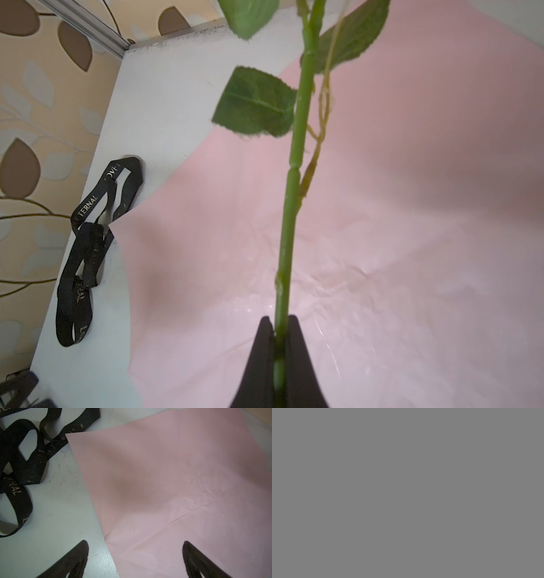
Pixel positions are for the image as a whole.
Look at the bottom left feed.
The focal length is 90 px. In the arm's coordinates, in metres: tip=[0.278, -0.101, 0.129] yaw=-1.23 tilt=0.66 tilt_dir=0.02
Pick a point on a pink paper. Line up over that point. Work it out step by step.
Pink paper: at (176, 466)
Where the gripper would land: (121, 526)
Offset right in the picture: about 0.143 m
Offset up in the picture: about 0.139 m
Picture right, in the arm's axes = (cos(yaw), sin(yaw)) = (cos(-1.23), sin(-1.23)) = (0.334, -0.942)
Picture up, in the arm's axes = (-sin(yaw), cos(yaw)) = (0.942, 0.334)
Move = offset right * picture right + offset up * picture up = 0.143 * (0.334, -0.942) + 0.139 * (0.942, 0.334) = (0.179, -0.088) m
New position = tip + move = (0.278, -0.101) + (0.179, -0.088) = (0.457, -0.189) m
Distance to move = sqrt(0.179^2 + (-0.088)^2) = 0.199 m
Lined up already (within 0.02 m)? 0.199 >= 0.02, so no
